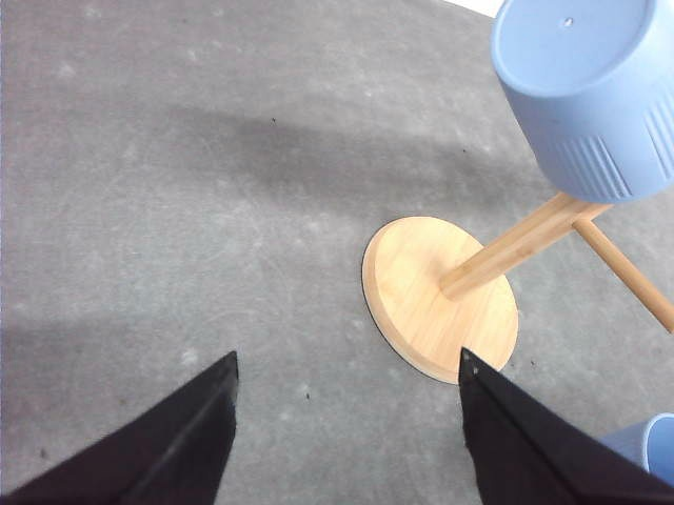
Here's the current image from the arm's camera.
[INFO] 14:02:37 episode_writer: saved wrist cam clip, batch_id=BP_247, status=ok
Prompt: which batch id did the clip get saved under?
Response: The clip was saved under batch id BP_247.

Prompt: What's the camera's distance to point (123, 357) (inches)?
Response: 11.0

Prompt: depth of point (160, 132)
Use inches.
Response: 14.6

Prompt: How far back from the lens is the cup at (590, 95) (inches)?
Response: 6.9

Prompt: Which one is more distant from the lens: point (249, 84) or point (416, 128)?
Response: point (416, 128)

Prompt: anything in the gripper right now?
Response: nothing, the fingers are open and empty

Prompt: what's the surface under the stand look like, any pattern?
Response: mottled grey with small dark specks

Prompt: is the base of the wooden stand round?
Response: Yes, the stand has a round base.

